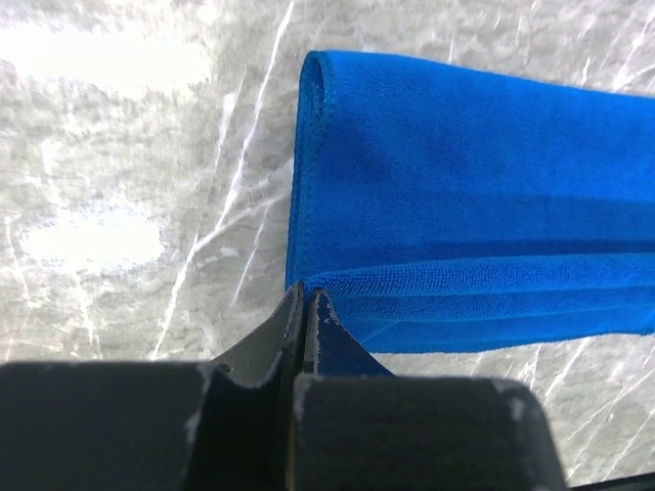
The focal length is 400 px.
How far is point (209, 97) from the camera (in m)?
0.185
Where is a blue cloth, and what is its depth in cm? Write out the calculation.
Position in the image: (474, 207)
Edge pixels: (466, 351), (486, 73)
Apparent size = √((486 - 466)² + (351 - 73)²) = 279 px
True size ≈ 17.2 cm
Depth = focal length · true size / apparent size = 400 · 17.2 / 279 = 24.7 cm
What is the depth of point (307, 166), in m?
0.203
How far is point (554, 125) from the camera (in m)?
0.229
